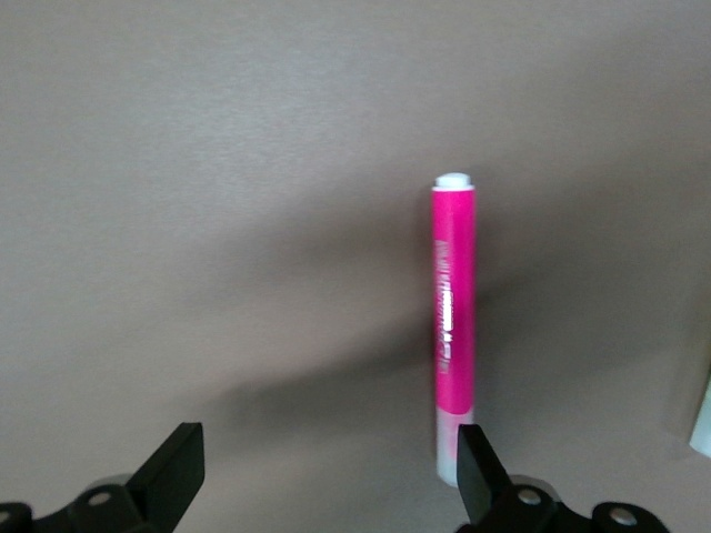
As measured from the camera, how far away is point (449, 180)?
158 millimetres

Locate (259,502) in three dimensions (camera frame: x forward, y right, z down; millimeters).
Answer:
(196, -46, 106)

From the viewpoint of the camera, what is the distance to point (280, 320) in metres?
0.18

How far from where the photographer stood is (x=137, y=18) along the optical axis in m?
0.15

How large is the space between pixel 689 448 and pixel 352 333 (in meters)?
0.16

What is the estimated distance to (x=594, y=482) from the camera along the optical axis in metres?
0.20

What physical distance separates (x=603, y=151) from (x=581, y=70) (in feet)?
0.10

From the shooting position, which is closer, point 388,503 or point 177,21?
point 177,21

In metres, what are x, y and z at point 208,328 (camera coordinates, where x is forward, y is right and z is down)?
(0.177, -0.062, 0.023)

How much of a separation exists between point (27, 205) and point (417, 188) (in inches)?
5.94

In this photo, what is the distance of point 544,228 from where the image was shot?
172 mm

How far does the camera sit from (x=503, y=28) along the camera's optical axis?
0.508ft

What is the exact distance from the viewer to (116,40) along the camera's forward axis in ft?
0.50

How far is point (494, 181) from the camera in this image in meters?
0.17

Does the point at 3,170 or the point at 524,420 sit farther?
the point at 524,420

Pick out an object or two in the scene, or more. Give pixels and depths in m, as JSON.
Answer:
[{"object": "pink marker", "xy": [454, 322], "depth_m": 0.168}]

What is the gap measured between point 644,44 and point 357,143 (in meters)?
0.11

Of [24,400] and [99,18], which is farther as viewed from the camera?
[24,400]
